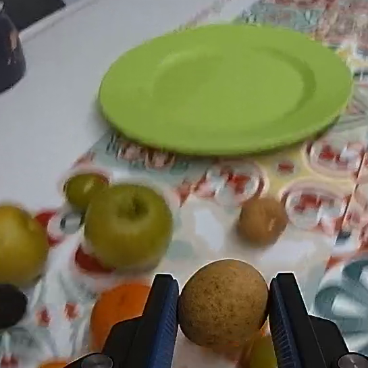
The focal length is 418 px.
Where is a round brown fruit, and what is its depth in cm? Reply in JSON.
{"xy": [222, 304], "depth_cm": 10.8}
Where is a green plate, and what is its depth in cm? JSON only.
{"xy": [225, 88], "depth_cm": 36.4}
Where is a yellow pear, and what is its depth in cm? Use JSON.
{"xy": [9, 241], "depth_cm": 19.9}
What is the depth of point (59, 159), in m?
0.31
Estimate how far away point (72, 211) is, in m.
0.27
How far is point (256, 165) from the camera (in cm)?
29.3
